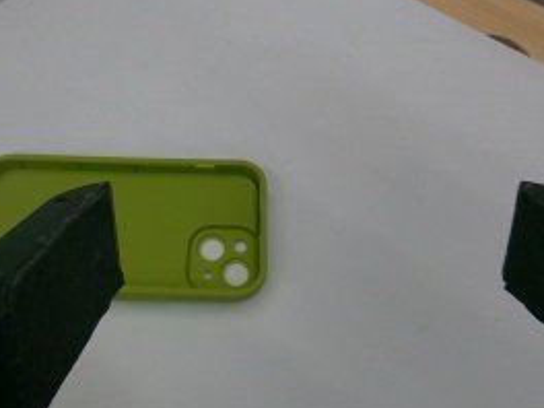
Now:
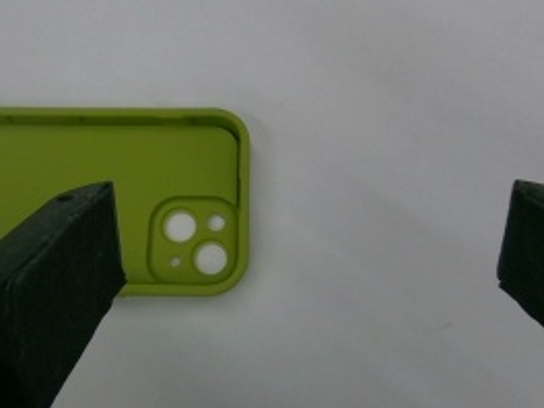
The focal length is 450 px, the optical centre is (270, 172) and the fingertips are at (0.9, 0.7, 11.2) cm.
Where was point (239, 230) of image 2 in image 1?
[259, 252]
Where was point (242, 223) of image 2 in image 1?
[261, 246]
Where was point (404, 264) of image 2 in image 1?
[396, 282]
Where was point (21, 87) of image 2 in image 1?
[88, 144]
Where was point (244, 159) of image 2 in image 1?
[262, 199]
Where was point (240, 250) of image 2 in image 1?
[260, 267]
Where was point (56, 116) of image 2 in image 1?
[118, 164]
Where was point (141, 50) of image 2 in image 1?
[181, 119]
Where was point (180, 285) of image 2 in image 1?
[212, 292]
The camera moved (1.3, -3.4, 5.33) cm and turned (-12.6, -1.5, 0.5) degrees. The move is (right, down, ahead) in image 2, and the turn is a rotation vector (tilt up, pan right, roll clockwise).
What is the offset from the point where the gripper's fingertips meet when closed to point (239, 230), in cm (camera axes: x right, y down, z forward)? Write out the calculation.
In image 1: (259, 252)
Lens distortion: small
With the camera's turn undone = (259, 252) rotated by (12.6, 1.5, -0.5) degrees = (271, 152)
Parallax in y = 152 − 230 = -78 px
Pixels from centre = 152 − 172 = -20 px
Depth = (focal length × move down − pixels from centre × move ahead) / parallax = (450 × (-3.4) − (-20) × 5.33) / (-78) = (-1530 − (-106.6)) / (-78) = -1423.4 / (-78) = 18.2 cm
Right of the camera = (x − centre x) × depth / focal length = (239 − 270) × 18.2 / 450 = -1.3 cm
Down from the camera = (y − centre y) × depth / focal length = (230 − 172) × 18.2 / 450 = 2.3 cm
Offset = (right, down, depth) − fingertips = (-1.3, 2.3, 18.2) − (0.9, 0.7, 11.2) = (-2.2, 1.6, 7.0) cm
Between the fingers? no
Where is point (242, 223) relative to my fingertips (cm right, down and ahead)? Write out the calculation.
In image 1: (261, 246)
Lens distortion: small
With the camera's turn undone = (261, 246) rotated by (12.6, 1.5, -0.5) degrees = (273, 146)
Parallax in y = 146 − 223 = -77 px
Pixels from centre = 146 − 172 = -26 px
Depth = (focal length × move down − pixels from centre × move ahead) / parallax = (450 × (-3.4) − (-26) × 5.33) / (-77) = (-1530 − (-138.58)) / (-77) = -1391.42 / (-77) = 18.1 cm
Right of the camera = (x − centre x) × depth / focal length = (242 − 270) × 18.1 / 450 = -1.1 cm
Down from the camera = (y − centre y) × depth / focal length = (223 − 172) × 18.1 / 450 = 2.1 cm
Offset = (right, down, depth) − fingertips = (-1.1, 2.1, 18.1) − (0.9, 0.7, 11.2) = (-2.0, 1.4, 6.9) cm
Between the fingers? no
